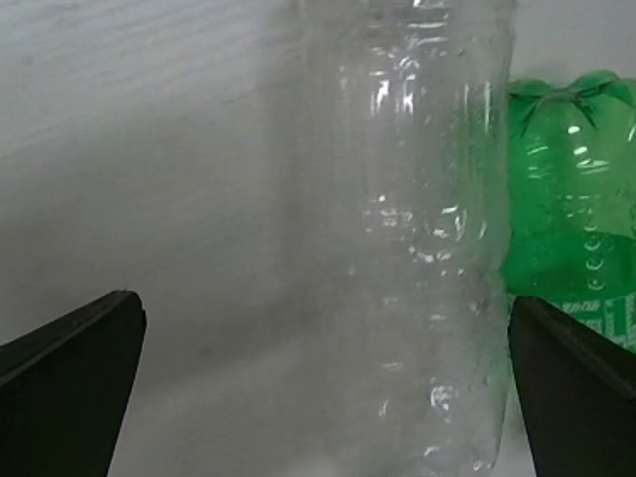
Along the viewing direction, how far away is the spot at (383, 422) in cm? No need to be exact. 23
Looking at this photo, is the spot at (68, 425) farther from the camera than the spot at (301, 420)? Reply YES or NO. NO
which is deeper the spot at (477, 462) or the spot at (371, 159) spot at (477, 462)
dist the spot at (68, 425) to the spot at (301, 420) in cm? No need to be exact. 15
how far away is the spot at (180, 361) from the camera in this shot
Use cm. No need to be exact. 23
